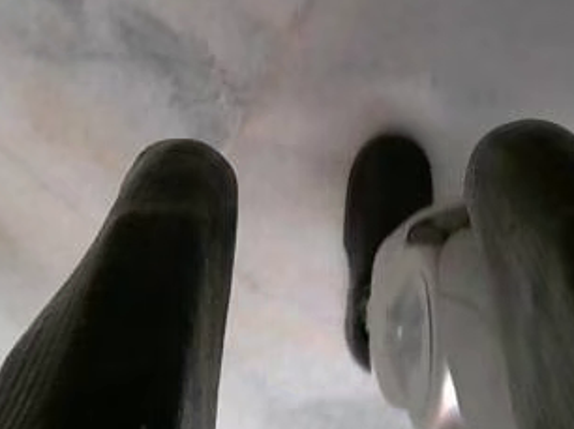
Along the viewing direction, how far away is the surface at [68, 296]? 71 mm
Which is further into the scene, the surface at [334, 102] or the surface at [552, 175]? the surface at [334, 102]
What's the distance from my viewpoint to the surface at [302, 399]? 675 mm
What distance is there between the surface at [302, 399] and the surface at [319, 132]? 232 mm
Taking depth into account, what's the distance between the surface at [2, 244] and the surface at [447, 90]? 398 mm
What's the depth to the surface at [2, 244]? 662 mm
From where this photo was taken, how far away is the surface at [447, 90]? 619 mm
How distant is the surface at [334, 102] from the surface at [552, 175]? 545 mm
